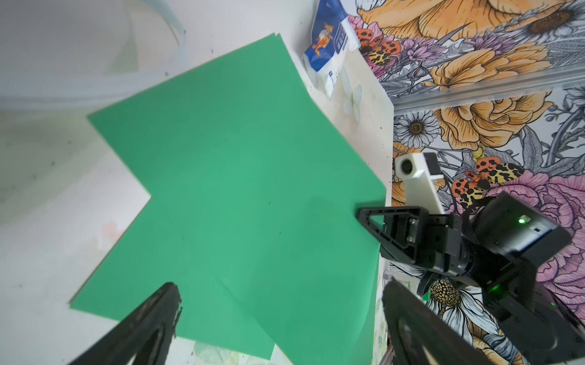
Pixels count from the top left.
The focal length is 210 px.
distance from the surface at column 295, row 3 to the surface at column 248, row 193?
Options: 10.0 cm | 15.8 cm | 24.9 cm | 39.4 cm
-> 24.9 cm
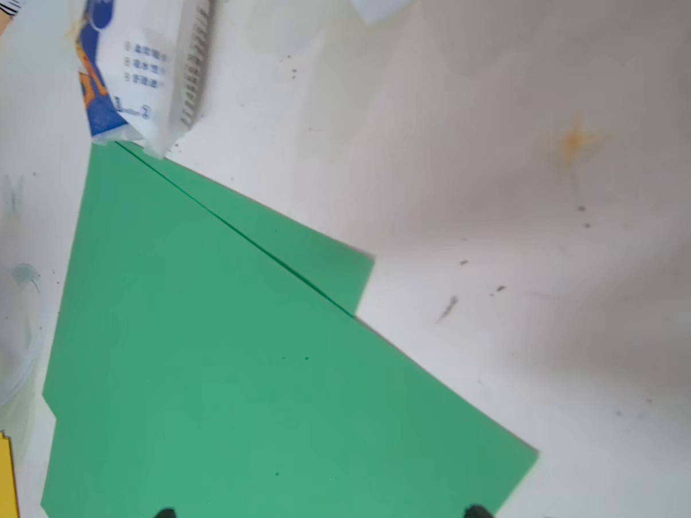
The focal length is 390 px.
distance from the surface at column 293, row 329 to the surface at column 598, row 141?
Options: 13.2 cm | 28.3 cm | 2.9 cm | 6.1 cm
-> 13.2 cm
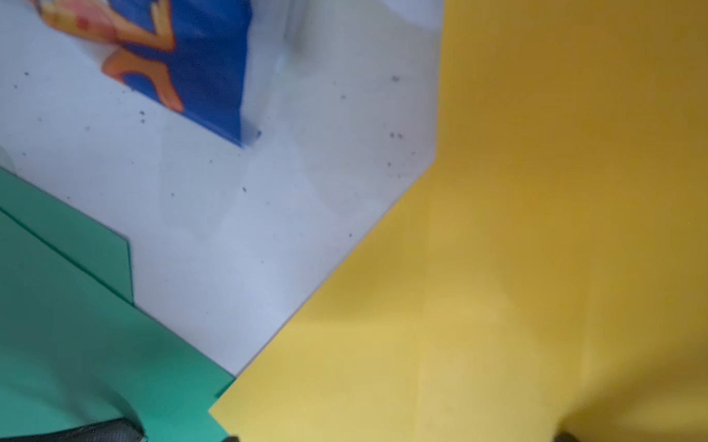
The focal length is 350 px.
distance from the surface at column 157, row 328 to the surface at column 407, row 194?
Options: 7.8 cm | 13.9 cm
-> 13.9 cm
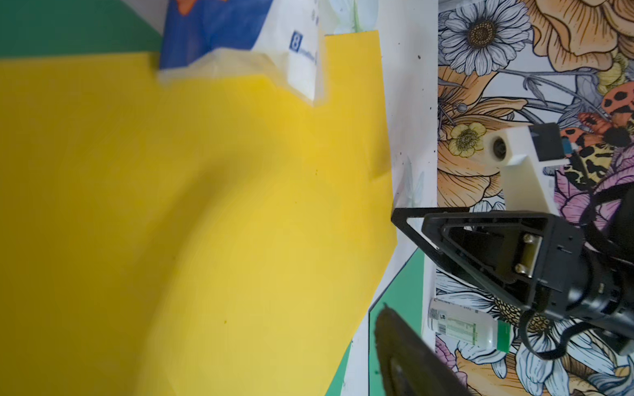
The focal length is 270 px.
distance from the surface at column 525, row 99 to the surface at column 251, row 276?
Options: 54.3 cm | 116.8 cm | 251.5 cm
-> 54.3 cm
